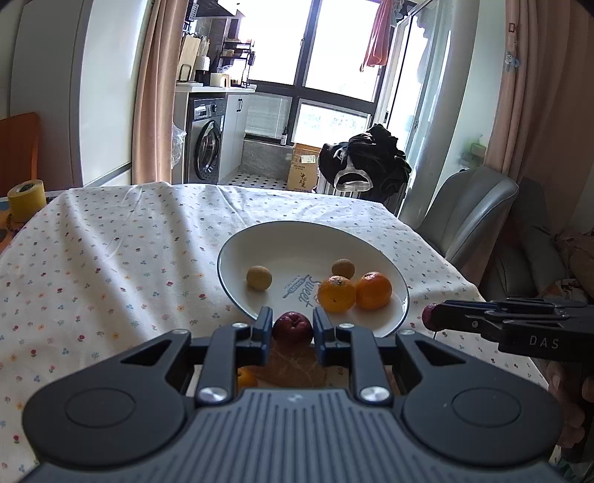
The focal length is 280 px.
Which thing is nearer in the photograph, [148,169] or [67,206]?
[67,206]

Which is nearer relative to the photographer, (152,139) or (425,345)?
(425,345)

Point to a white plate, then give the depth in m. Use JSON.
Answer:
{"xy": [259, 232], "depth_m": 0.342}

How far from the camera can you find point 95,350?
0.185 metres

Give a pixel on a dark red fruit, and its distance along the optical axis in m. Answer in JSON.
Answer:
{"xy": [293, 330], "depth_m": 0.132}

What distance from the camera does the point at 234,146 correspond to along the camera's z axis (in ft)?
8.139

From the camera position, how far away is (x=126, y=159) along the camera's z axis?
1005mm

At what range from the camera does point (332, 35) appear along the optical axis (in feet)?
7.020

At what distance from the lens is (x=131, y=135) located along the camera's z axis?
987mm

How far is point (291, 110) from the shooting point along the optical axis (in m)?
2.641

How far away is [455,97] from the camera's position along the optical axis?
3.333ft

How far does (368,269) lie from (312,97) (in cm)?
268.6

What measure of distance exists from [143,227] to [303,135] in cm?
271.2

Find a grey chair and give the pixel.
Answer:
(467, 211)

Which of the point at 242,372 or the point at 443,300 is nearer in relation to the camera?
the point at 242,372

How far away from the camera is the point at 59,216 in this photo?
0.328m

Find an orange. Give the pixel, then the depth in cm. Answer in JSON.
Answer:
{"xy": [245, 376], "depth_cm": 18.8}

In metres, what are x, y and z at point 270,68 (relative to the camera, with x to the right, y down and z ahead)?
(-0.245, -1.882, 2.452)

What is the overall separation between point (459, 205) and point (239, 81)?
2270mm

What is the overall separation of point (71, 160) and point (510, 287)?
1.913 m

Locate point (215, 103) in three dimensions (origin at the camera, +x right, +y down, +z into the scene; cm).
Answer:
(-56.1, -102.9, 172.5)
